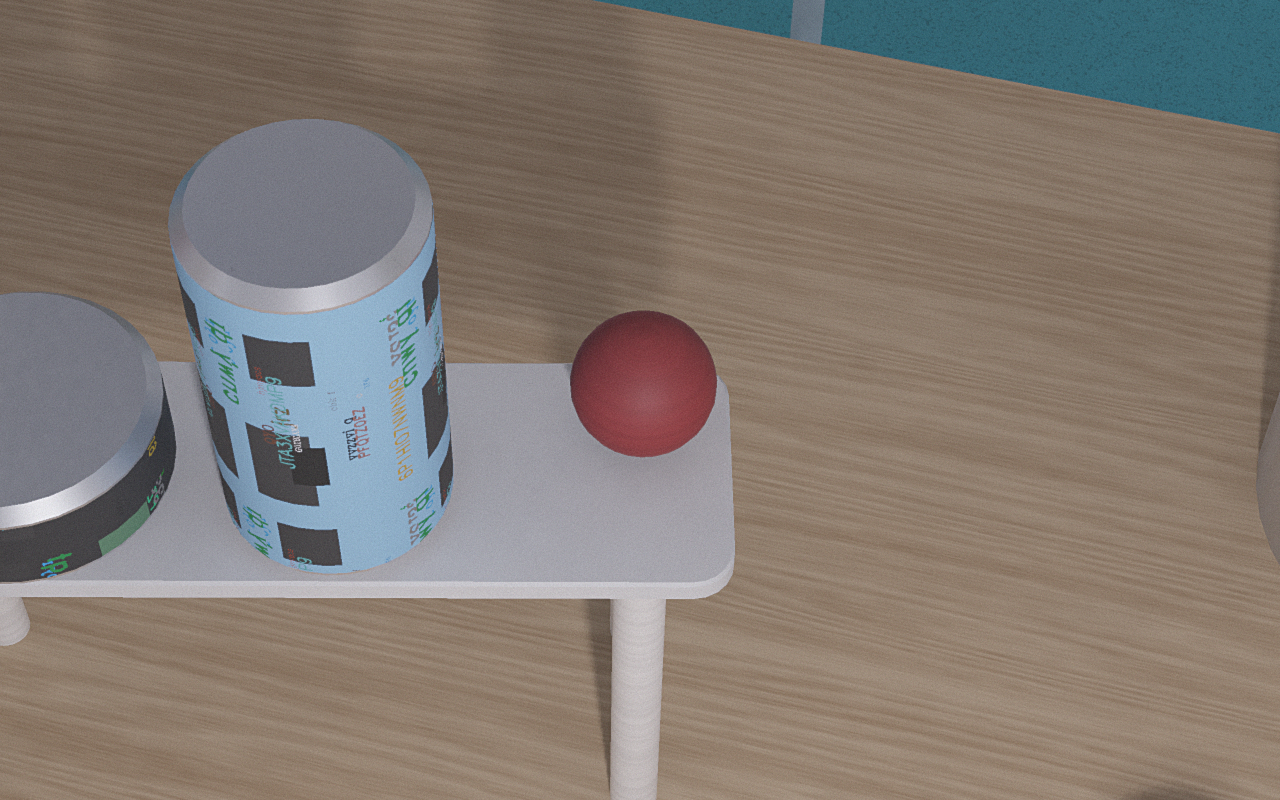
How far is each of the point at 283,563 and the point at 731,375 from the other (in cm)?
27.2

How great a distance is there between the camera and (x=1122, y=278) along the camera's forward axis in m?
0.907

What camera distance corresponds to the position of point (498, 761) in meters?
0.768

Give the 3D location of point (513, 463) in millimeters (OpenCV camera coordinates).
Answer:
(-37, 19, 674)

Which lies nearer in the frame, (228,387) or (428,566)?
(228,387)

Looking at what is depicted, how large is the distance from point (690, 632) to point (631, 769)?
81mm

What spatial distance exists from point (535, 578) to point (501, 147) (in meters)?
0.336

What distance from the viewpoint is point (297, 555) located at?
0.638 metres

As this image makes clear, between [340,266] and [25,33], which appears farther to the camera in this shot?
[25,33]

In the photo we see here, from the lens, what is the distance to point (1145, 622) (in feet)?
2.647

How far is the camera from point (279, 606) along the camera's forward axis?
0.805m

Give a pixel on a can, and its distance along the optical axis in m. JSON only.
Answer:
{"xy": [318, 341], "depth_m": 0.563}

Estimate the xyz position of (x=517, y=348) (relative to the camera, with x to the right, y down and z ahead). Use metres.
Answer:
(-0.047, -0.020, 0.879)

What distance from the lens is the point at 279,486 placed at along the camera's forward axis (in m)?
0.613

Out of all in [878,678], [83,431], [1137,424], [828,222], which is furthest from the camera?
[828,222]

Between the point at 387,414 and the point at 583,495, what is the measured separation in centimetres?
8.9

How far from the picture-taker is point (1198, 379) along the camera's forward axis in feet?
2.873

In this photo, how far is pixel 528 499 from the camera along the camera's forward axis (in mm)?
666
